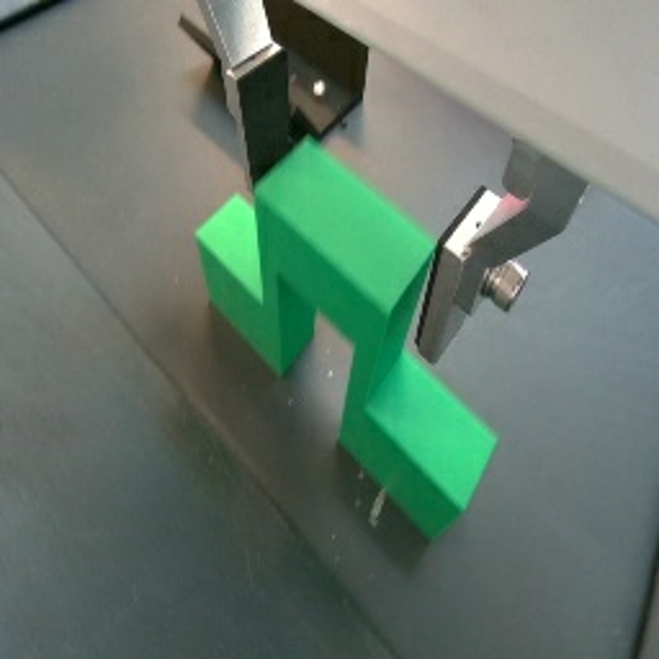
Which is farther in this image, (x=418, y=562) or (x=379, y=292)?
(x=418, y=562)

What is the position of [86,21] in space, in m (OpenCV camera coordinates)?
(-0.214, -0.209, 0.360)

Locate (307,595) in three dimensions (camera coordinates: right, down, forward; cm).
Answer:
(-0.6, 8.1, 16.2)

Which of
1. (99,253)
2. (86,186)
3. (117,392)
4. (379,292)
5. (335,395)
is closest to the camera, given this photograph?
(379,292)

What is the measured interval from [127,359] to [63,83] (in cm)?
22.8

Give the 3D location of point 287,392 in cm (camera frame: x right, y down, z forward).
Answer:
(-2.0, 2.7, 22.4)

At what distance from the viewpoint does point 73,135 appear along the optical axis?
0.982ft

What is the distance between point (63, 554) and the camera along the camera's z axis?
123 millimetres

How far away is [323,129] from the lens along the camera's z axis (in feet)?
1.01

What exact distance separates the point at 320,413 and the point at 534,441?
4.67 inches

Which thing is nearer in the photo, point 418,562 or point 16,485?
point 16,485

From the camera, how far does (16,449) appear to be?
138mm

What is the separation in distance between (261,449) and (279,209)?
0.10 metres

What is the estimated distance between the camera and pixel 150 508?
0.15 metres

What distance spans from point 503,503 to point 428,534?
0.04 meters

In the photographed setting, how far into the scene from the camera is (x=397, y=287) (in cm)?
13.2

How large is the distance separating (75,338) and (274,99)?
129mm

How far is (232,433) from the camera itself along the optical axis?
21.3cm

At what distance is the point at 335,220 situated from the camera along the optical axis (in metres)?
0.14

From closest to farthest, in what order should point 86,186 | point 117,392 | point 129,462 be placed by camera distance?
1. point 129,462
2. point 117,392
3. point 86,186

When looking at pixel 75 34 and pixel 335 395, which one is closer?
pixel 335 395

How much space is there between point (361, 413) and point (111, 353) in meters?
0.13

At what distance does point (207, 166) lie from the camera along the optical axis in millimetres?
293
